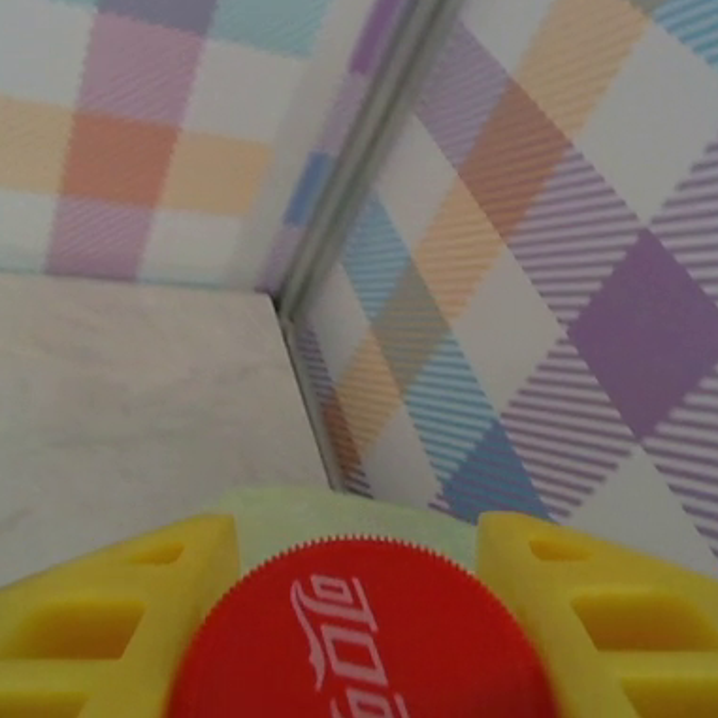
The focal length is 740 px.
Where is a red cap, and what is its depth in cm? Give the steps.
Pixel: (343, 628)
Edge pixels: (200, 630), (521, 630)
Span in the image = 521 - 200 = 321 px
Actual span ~ 2.9 cm
Distance = focal length * actual span / span in the image = 740 * 2.9 / 321 = 6.7 cm
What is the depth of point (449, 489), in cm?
56.5
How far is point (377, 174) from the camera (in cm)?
69.9
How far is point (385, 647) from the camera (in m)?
0.066
